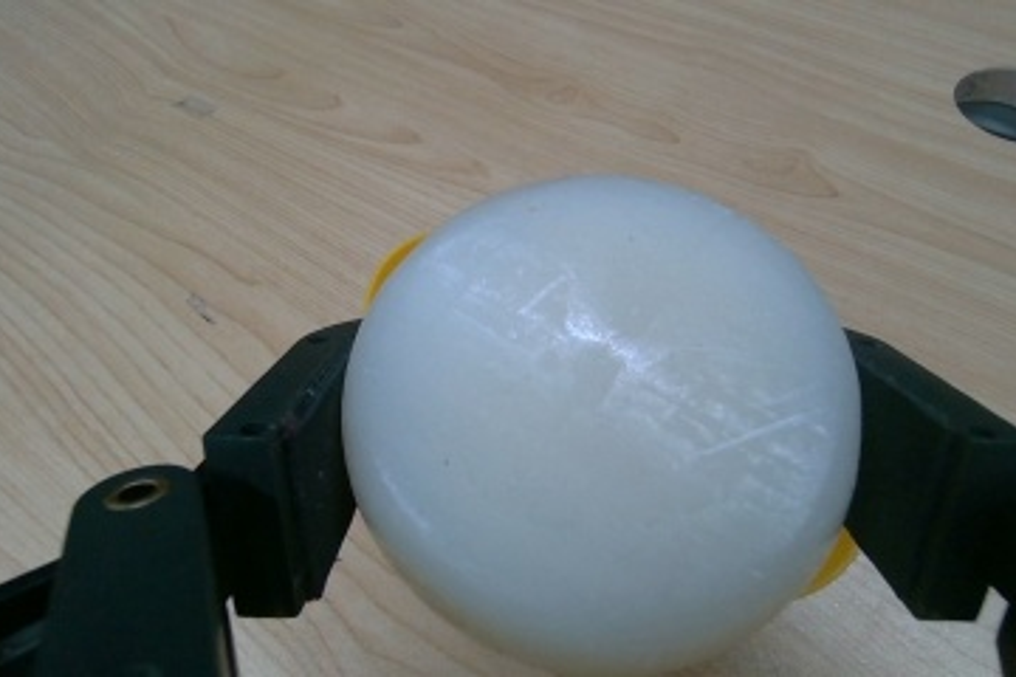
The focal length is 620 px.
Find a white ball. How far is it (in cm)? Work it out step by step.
Pixel: (602, 418)
Opposite edges: (374, 308), (833, 538)
Apparent size = √((833 - 374)² + (538 - 308)²) = 513 px
True size ≈ 6.1 cm
Depth = focal length · true size / apparent size = 620 · 6.1 / 513 = 7.4 cm
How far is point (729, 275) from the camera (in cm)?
7.5
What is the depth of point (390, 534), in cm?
7.1
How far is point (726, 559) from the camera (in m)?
0.07
